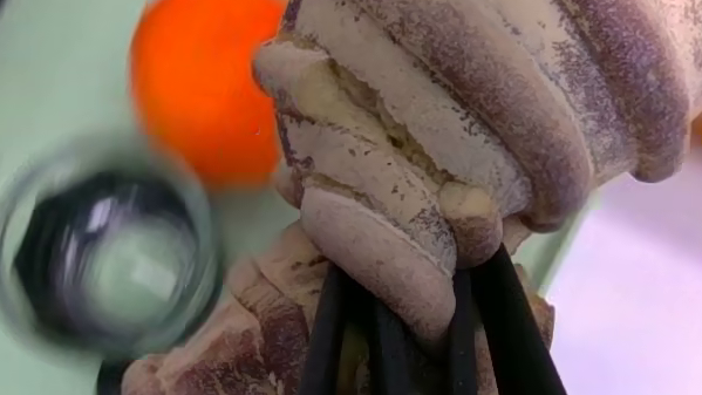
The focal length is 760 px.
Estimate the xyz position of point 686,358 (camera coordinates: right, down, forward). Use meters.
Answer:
(0.130, 0.062, 0.291)

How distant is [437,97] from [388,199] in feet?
0.046

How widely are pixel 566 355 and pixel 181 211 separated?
0.157 m

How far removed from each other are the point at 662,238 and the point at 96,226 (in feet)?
0.734

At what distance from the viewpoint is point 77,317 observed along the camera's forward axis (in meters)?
0.285

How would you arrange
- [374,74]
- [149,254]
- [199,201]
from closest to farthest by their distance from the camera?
1. [374,74]
2. [199,201]
3. [149,254]

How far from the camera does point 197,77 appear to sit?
25.2 cm

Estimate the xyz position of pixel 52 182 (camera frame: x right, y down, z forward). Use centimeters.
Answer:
(-11.0, -0.5, 27.8)

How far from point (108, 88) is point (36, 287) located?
3.74 inches

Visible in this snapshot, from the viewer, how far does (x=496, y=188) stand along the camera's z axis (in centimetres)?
9.9

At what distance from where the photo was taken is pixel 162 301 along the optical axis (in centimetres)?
29.7

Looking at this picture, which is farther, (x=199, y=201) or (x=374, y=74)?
(x=199, y=201)

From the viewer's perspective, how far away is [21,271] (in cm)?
26.8

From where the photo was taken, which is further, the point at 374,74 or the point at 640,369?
the point at 640,369

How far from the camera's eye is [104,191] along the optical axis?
0.284 meters

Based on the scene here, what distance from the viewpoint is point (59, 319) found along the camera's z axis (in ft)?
0.904

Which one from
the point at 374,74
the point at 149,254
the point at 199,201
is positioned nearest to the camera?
the point at 374,74

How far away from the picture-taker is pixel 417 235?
0.318ft

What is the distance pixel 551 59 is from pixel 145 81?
0.621 feet

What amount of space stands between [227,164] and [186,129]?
0.020 meters

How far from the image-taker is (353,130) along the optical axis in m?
0.100

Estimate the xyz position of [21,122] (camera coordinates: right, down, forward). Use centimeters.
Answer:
(-13.8, -3.1, 32.0)
